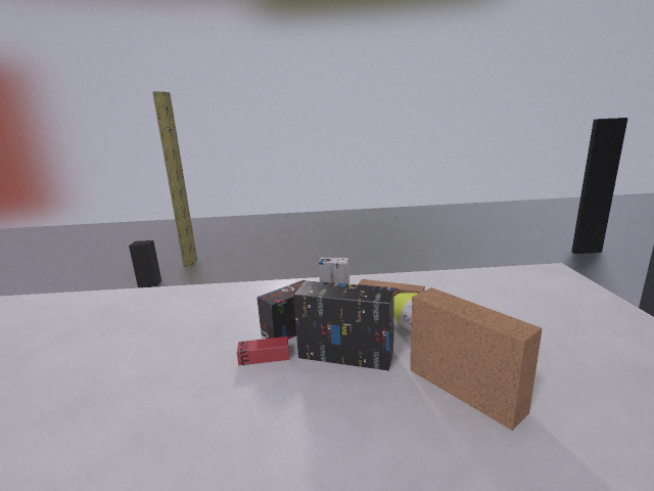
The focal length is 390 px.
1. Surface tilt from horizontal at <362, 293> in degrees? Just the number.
0
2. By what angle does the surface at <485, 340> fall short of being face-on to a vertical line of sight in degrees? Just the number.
90
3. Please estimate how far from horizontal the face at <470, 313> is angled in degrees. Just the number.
1
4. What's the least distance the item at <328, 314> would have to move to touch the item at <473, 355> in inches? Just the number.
0.8
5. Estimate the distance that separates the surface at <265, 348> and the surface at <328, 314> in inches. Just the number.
3.2
